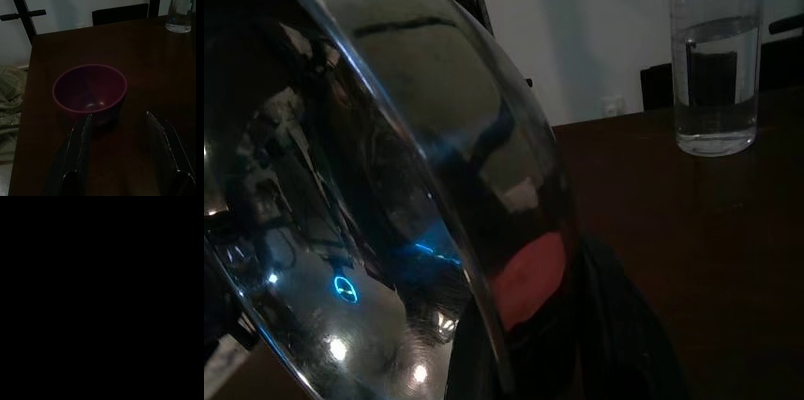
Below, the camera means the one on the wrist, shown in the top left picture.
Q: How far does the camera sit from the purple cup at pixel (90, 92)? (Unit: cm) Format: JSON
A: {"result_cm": 27.0}
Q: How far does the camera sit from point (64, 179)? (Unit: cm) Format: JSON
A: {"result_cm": 6.4}
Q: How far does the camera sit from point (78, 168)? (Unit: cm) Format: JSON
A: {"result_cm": 6.8}
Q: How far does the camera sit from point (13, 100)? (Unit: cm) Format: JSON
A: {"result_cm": 79.8}
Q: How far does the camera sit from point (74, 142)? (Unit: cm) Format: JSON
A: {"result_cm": 7.8}
